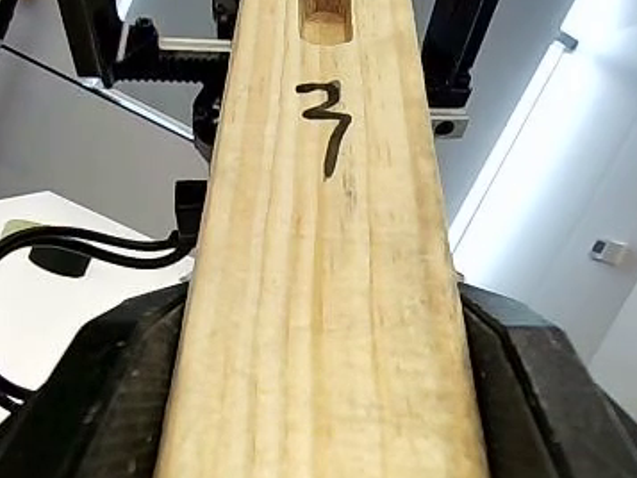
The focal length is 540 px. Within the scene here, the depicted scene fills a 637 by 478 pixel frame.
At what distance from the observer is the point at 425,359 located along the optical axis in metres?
0.072

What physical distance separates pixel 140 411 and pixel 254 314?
0.019 m

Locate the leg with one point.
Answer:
[327,286]

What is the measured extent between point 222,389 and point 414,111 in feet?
0.202

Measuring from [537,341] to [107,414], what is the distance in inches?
2.08

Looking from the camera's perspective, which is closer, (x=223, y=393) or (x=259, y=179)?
(x=223, y=393)

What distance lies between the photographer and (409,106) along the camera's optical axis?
0.335 ft

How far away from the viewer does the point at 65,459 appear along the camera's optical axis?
5.6 cm

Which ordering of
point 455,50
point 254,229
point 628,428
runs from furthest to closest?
point 455,50
point 254,229
point 628,428

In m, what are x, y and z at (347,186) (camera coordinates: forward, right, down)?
(0.092, 0.005, -0.009)

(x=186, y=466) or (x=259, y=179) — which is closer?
(x=186, y=466)

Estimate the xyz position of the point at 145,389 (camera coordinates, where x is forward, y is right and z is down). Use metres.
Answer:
(0.070, -0.022, 0.019)

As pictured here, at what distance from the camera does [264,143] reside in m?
0.098

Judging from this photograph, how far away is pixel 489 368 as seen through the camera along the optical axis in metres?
0.070

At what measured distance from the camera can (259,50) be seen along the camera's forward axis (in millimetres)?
113

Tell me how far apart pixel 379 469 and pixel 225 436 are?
0.76 inches

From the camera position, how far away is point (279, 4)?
0.122m

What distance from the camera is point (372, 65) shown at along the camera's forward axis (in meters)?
0.109
